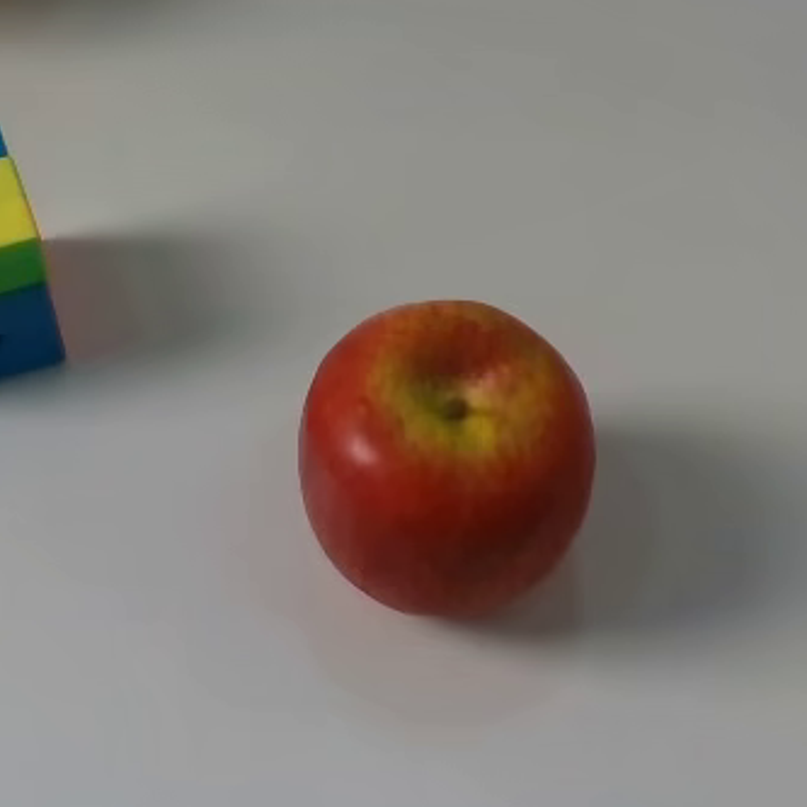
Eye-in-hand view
### The apple located at (x=444, y=456) — how far ahead of the fingertips along the approach axis?
20.7 centimeters

### If the jaws kept going straight ahead, would they pass within 5 centimeters of the apple located at (x=444, y=456)? Reply YES or NO.
NO

